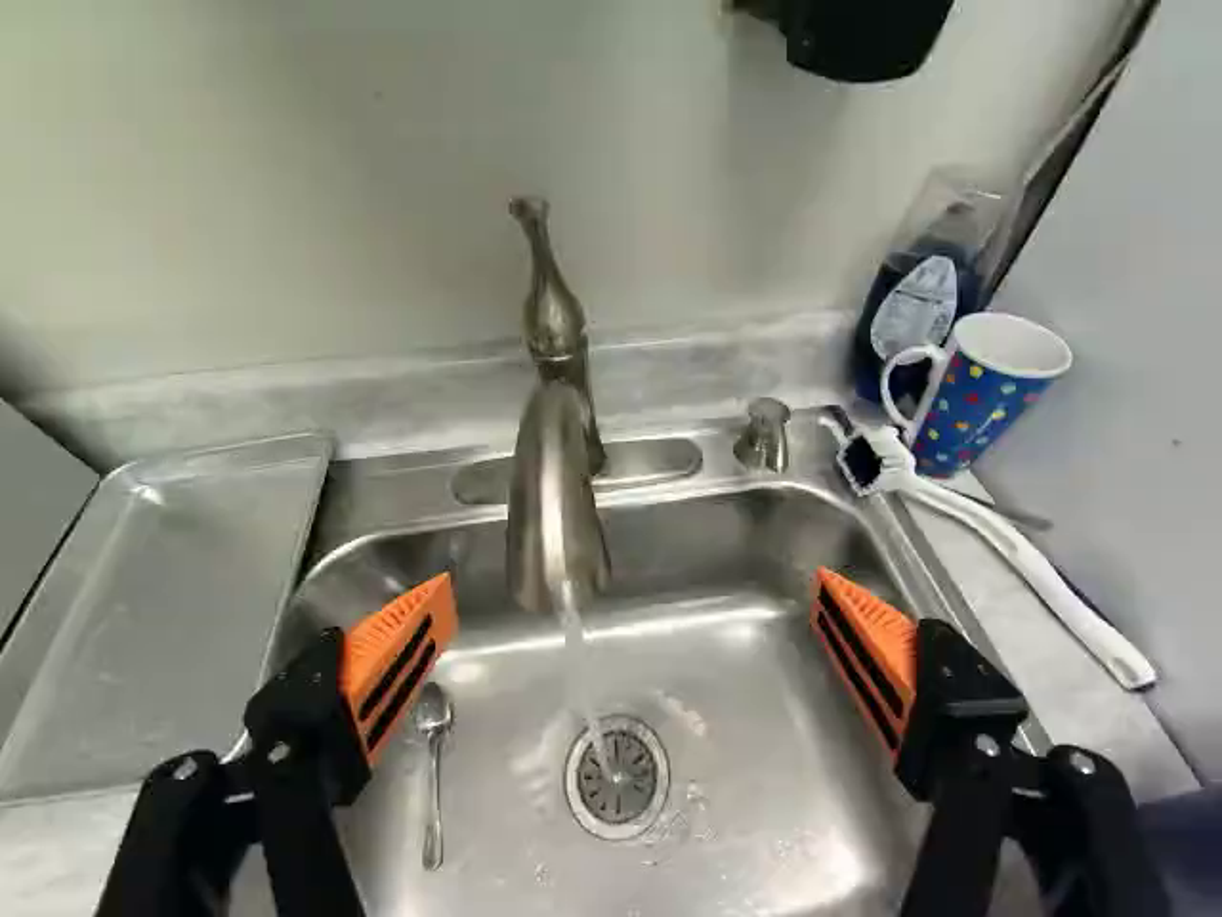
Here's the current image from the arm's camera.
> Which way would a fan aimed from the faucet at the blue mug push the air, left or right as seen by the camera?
right
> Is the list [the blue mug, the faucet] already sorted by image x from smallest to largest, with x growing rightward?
no
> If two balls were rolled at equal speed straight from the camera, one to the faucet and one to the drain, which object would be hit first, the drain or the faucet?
the faucet
